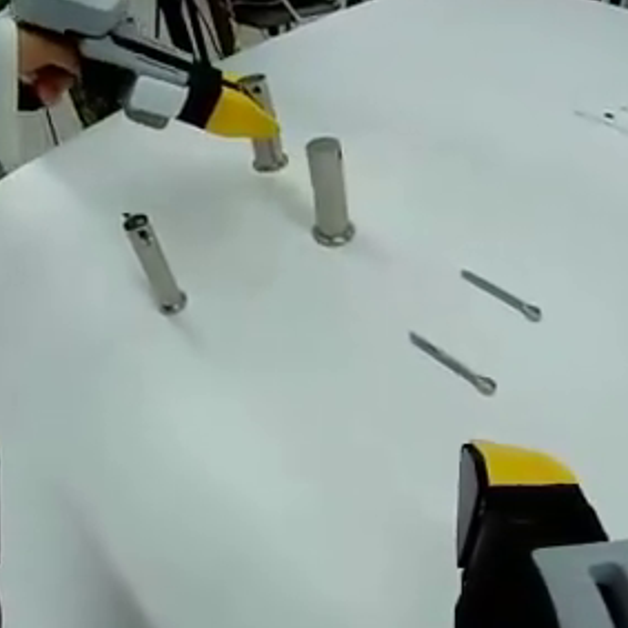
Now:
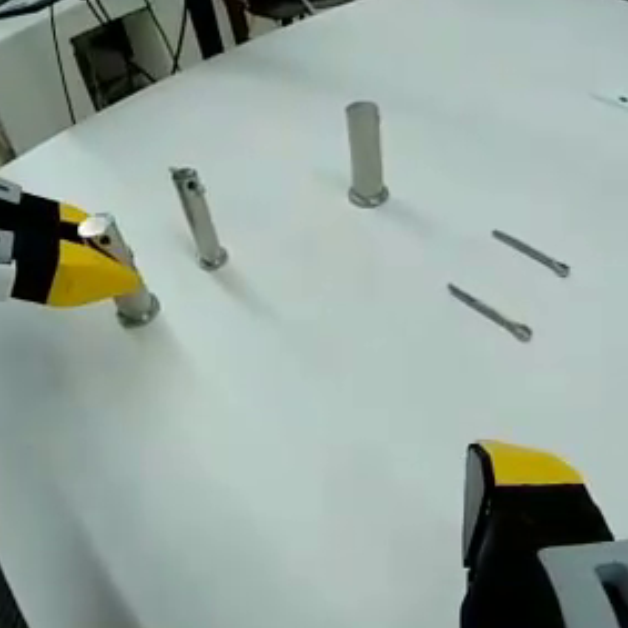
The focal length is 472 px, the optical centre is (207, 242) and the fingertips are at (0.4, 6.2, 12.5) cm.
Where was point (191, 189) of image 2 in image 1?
[144, 238]
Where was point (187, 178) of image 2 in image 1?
[139, 226]
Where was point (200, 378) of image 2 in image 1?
[159, 426]
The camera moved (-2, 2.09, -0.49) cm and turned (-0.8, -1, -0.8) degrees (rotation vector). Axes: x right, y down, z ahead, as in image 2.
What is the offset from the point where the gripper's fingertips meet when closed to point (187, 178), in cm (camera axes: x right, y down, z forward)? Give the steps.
Match in image 1: (139, 226)
Lens distortion: small
Without the rotation = (139, 226) rotated by (0.8, 1, 0.8) degrees = (148, 219)
Disparity in y = 219 - 178 = 41 px
Pixels from centre = 219 - 242 = -23 px
Depth = (focal length * move down - pixels from centre * move ahead) / disparity = (472 * 2.09 - (-23) * (-0.49)) / 41 = (986.48 - 11.27) / 41 = 975.21 / 41 = 23.8 cm
Right of the camera = (x - centre x) * depth / focal length = (187 - 207) * 23.8 / 472 = -1.0 cm
Down from the camera = (y - centre y) * depth / focal length = (178 - 242) * 23.8 / 472 = -3.2 cm
From the fingertips = (right, down, depth) - fingertips = (-1.0, -3.2, 23.8) - (0.4, 6.2, 12.5) = (-1.4, -9.4, 11.3) cm
Between the fingers? no
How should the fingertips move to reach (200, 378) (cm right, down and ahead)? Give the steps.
Match in image 1: (159, 426)
Lens distortion: too large to triangulate
Depth by eye: about 22.3 cm
Right of the camera: about -0.3 cm
Down from the camera: about 6.6 cm
From the fingertips = (right, down, depth) - fingertips = (-0.3, 6.6, 22.3) - (0.4, 6.2, 12.5) = (-0.7, 0.4, 9.8) cm
Between the fingers? no
